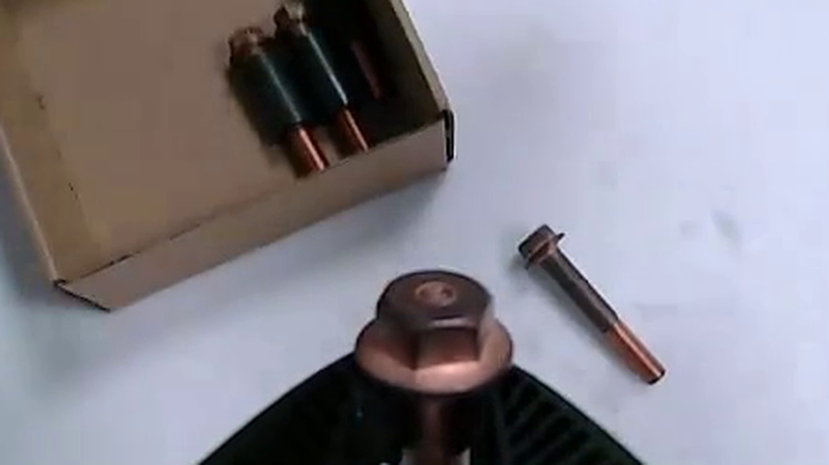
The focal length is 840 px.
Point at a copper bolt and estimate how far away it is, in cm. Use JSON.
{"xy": [540, 251], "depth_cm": 33.2}
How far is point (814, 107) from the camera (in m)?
0.363
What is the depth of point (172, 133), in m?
0.353
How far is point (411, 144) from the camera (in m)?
0.309
